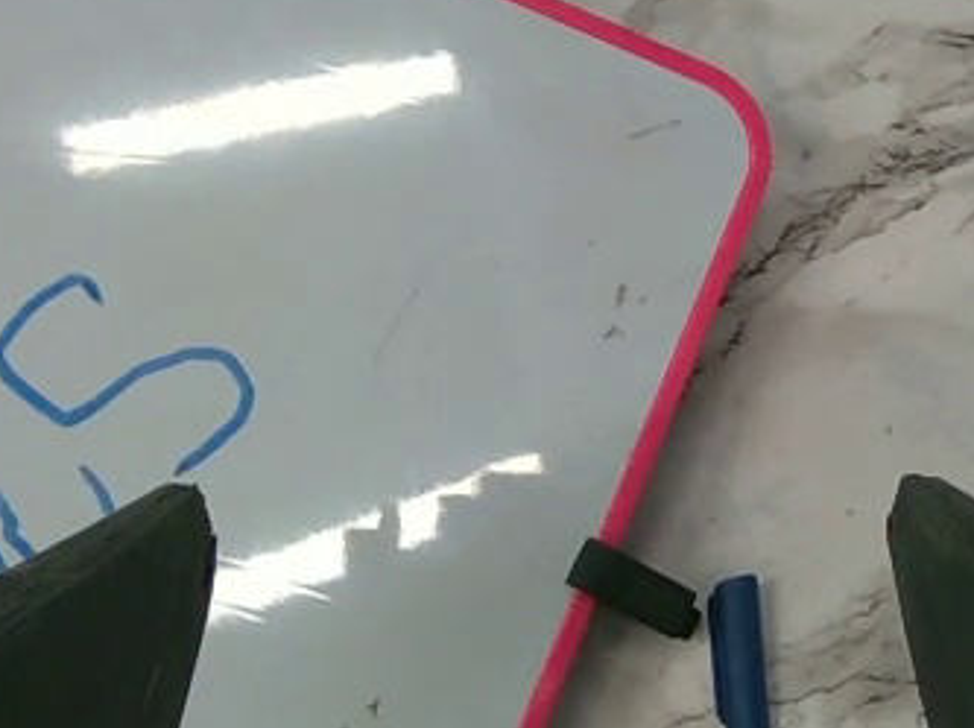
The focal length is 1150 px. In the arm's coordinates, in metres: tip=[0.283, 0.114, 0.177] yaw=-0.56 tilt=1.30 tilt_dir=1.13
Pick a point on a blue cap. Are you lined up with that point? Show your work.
Blue cap: at (735, 615)
Going straight down, the gripper lands at: (835, 671)
Gap right in the image ~ -0.023 m
Gap up in the image ~ 0.014 m
Image right, in the arm's axes = (cos(yaw), sin(yaw)) = (cos(-0.56), sin(-0.56)) = (0.847, -0.531)
Image up, in the arm's axes = (-sin(yaw), cos(yaw)) = (0.531, 0.847)
Move = gap right * image right + gap up * image up = -0.023 * (0.847, -0.531) + 0.014 * (0.531, 0.847) = (-0.012, 0.024) m
Target = tip + move = (0.283, 0.114) + (-0.012, 0.024) = (0.271, 0.138) m
Length of the move = sqrt((-0.012)**2 + 0.024**2) = 0.027 m
Lined up (within 0.02 m)? 0.027 >= 0.02, so no
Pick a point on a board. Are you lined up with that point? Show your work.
Board: at (97, 171)
Going straight down, the gripper lands at: (835, 671)
Gap right in the image ~ -0.152 m
Gap up in the image ~ 0.118 m
Image right, in the arm's axes = (cos(yaw), sin(yaw)) = (cos(-0.56), sin(-0.56)) = (0.847, -0.531)
Image up, in the arm's axes = (-sin(yaw), cos(yaw)) = (0.531, 0.847)
Move = gap right * image right + gap up * image up = -0.152 * (0.847, -0.531) + 0.118 * (0.531, 0.847) = (-0.066, 0.181) m
Target = tip + move = (0.283, 0.114) + (-0.066, 0.181) = (0.217, 0.295) m
Length of the move = sqrt((-0.066)**2 + 0.181**2) = 0.193 m
Lined up (within 0.02 m)? 0.193 >= 0.02, so no
